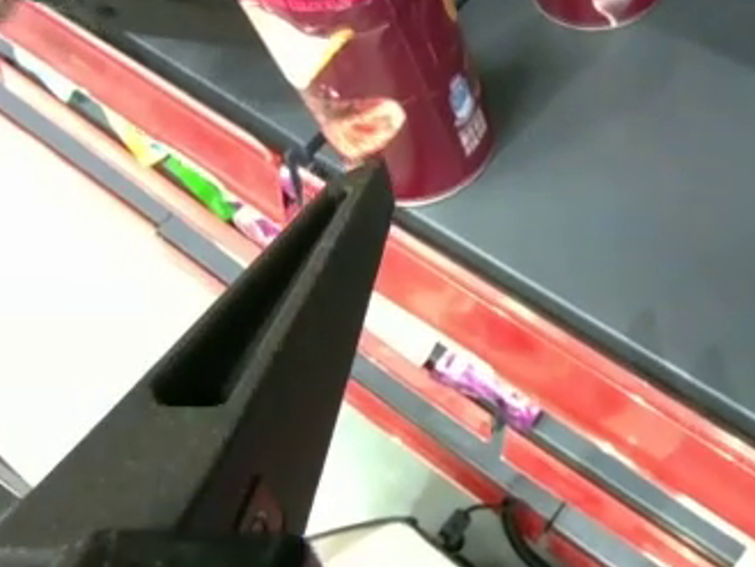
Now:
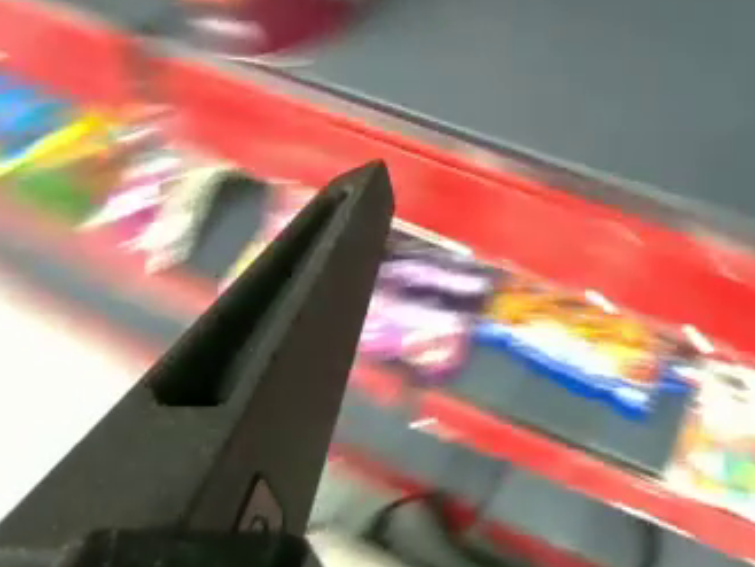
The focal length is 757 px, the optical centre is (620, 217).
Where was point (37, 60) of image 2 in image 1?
[193, 154]
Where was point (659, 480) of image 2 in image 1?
out of view
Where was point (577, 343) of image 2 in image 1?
hidden
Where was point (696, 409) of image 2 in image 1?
out of view
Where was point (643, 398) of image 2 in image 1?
hidden
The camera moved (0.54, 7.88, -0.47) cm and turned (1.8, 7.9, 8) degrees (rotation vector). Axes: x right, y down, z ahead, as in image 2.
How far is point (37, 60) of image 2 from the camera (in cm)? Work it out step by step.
In image 1: (193, 154)
Lens distortion: small
Without the rotation = (193, 154) rotated by (-1.8, -7.9, -8) degrees = (40, 246)
Disparity in y = 246 - 60 = 186 px
Pixels from centre = 246 - 217 = 29 px
Depth = (focal length × move down - pixels from centre × move ahead) / disparity = (757 × 7.88 - 29 × (-0.47)) / 186 = (5965.16 - (-13.63)) / 186 = 5978.79 / 186 = 32.1 cm
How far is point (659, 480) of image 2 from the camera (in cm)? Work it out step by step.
In image 1: out of view, so can't triangulate
Estimated depth ≈ 60.4 cm
